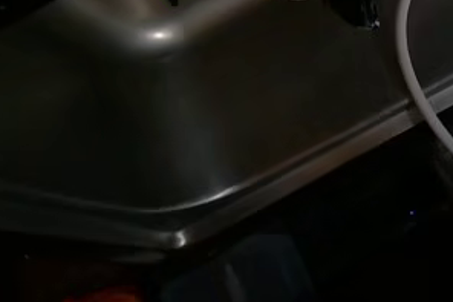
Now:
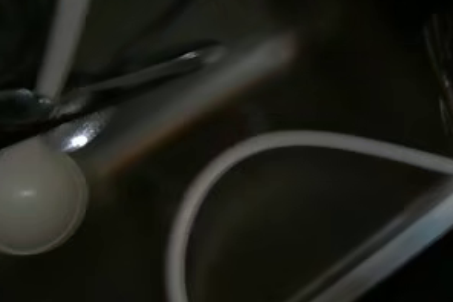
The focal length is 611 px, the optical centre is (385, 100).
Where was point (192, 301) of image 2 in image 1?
[408, 50]
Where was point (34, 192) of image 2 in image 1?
out of view
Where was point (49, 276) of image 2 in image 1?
[301, 20]
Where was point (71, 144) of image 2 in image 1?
out of view
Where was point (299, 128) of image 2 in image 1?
out of view
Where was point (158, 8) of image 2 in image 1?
out of view
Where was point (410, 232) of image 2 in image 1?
out of view
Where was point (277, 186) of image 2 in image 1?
out of view
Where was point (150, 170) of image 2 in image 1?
out of view
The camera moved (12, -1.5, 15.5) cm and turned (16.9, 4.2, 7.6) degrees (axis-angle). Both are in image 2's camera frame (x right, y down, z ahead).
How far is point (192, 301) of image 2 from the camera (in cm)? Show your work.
Match in image 1: (408, 50)
Lens distortion: small
With the camera's turn undone = (408, 50) rotated by (-16.9, -4.2, -7.6) degrees = (368, 232)
Parallax in x = 368 - 192 = 176 px
Pixels from centre = 368 - 385 = -17 px
Depth = (focal length * move right - pixels from centre * move ahead) / parallax = (611 * 12 - (-17) * 15.5) / 176 = (7332 - (-263.5)) / 176 = 7595.5 / 176 = 43.2 cm
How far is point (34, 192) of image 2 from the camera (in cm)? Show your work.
Match in image 1: out of view, so can't triangulate
Depth by eye: about 42.8 cm
